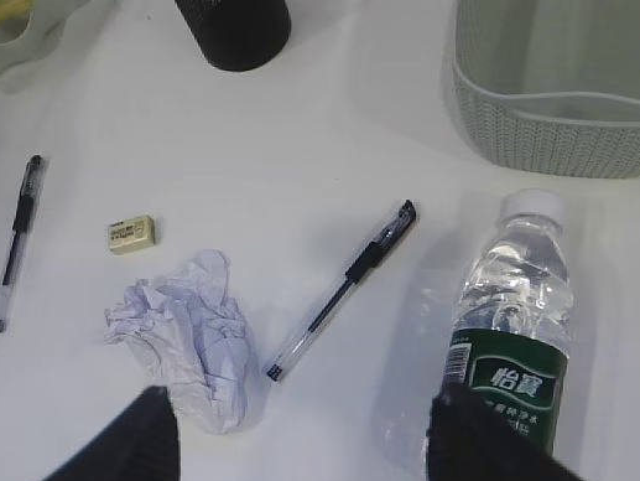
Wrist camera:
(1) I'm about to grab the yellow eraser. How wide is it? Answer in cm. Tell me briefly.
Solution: Roughly 2.5 centimeters.
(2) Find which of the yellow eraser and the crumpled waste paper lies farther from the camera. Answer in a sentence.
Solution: It's the yellow eraser.
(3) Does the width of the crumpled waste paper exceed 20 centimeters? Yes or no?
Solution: no
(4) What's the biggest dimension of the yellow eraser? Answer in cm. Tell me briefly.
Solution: Estimated 3.5 centimeters.
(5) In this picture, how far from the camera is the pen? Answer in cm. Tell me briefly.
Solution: 40.1 centimeters or so.
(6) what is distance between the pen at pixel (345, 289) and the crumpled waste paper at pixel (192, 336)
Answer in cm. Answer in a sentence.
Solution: The distance is about 10.5 centimeters.
